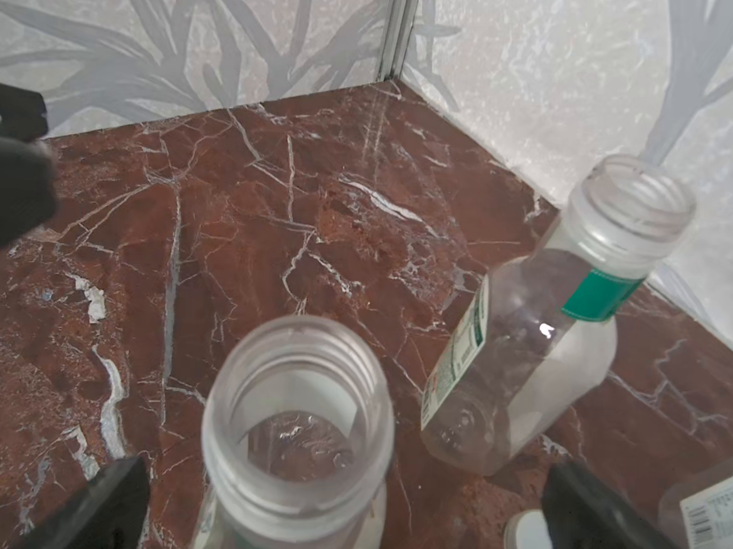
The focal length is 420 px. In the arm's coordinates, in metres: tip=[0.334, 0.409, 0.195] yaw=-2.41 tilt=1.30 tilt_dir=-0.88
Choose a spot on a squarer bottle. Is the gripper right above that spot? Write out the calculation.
Squarer bottle: at (529, 353)
Going straight down, the gripper lands at: (345, 477)
Gap right in the picture ≈ 0.094 m
Gap up in the picture ≈ 0.074 m
Picture right, in the arm's axes = (cos(yaw), sin(yaw)) = (cos(-2.41), sin(-2.41)) = (-0.744, -0.668)
Picture up, in the arm's axes = (-sin(yaw), cos(yaw)) = (0.668, -0.744)
Move = gap right * picture right + gap up * picture up = 0.094 * (-0.744, -0.668) + 0.074 * (0.668, -0.744) = (-0.021, -0.118) m
New position = tip + move = (0.334, 0.409) + (-0.021, -0.118) = (0.313, 0.291) m
Length of the move = sqrt((-0.021)^2 + (-0.118)^2) = 0.120 m
Lined up (within 0.02 m)? 0.120 >= 0.02, so no
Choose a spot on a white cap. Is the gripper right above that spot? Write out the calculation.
White cap: at (525, 541)
Going straight down, the gripper lands at: (345, 477)
Gap right in the picture ≈ 0.129 m
Gap up in the picture ≈ 0.035 m (measured in the arm's xy plane; from this camera angle, the point appears below the landing spot)
Picture right, in the arm's axes = (cos(yaw), sin(yaw)) = (cos(-2.41), sin(-2.41)) = (-0.744, -0.668)
Picture up, in the arm's axes = (-sin(yaw), cos(yaw)) = (0.668, -0.744)
Move = gap right * picture right + gap up * picture up = 0.129 * (-0.744, -0.668) + 0.035 * (0.668, -0.744) = (-0.073, -0.112) m
New position = tip + move = (0.334, 0.409) + (-0.073, -0.112) = (0.261, 0.297) m
Length of the move = sqrt((-0.073)^2 + (-0.112)^2) = 0.134 m
Lined up (within 0.02 m)? 0.134 >= 0.02, so no
